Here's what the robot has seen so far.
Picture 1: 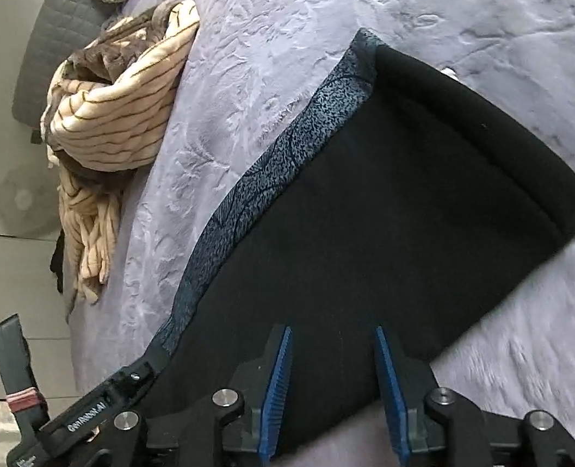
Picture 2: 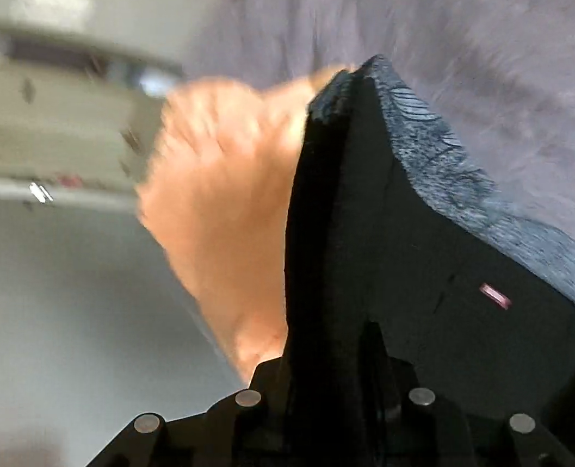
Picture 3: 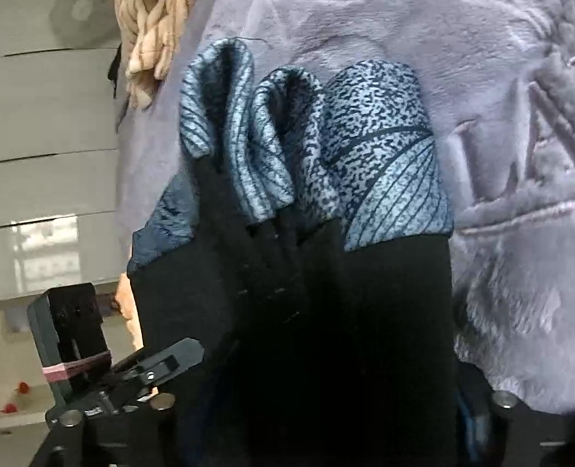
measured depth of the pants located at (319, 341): 8.9 cm.
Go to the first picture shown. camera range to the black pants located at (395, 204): 14.4 cm.
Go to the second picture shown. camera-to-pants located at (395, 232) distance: 17.8 cm.
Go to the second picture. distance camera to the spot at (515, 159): 21.3 cm.
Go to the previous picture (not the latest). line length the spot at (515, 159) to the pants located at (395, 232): 13.5 cm.
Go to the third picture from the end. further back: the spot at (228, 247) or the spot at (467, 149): The spot at (228, 247).
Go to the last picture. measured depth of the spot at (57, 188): 156.8 cm.
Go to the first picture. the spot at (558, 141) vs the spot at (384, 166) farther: The spot at (384, 166).
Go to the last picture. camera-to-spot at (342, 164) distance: 8.9 cm.
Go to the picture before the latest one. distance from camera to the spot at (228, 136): 45.4 cm.
